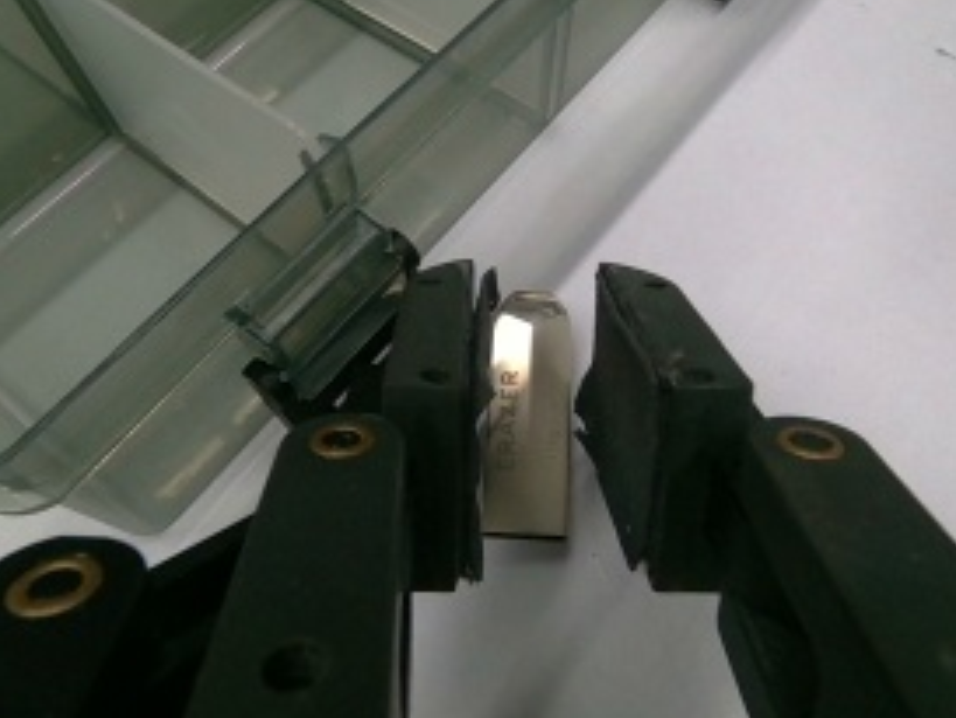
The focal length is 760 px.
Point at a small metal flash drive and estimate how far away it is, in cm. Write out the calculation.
Pixel: (527, 478)
Opposite edges: (525, 533), (532, 292)
Size in pixels = √((532 − 525)² + (533 − 292)²) = 241 px
True size ≈ 3.5 cm
Distance from the camera = focal length × true size ÷ size in pixels = 760 × 3.5 ÷ 241 = 11.0 cm
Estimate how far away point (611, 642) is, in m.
0.102
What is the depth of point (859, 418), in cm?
11.5
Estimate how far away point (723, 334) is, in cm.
12.2
